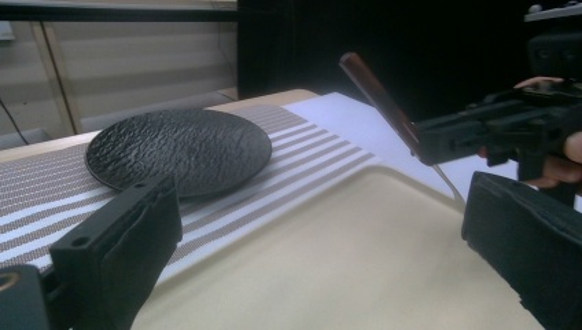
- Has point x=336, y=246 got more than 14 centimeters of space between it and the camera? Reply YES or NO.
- YES
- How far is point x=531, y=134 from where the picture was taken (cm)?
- Looks like 17.6 centimeters.
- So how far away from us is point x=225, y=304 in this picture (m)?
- Its depth is about 0.211 meters.
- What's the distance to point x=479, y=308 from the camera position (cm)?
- Maybe 23.3 centimeters.
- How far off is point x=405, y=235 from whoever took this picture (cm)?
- Maybe 29.3 centimeters.
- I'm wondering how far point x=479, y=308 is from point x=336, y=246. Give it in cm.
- roughly 12.0 centimeters
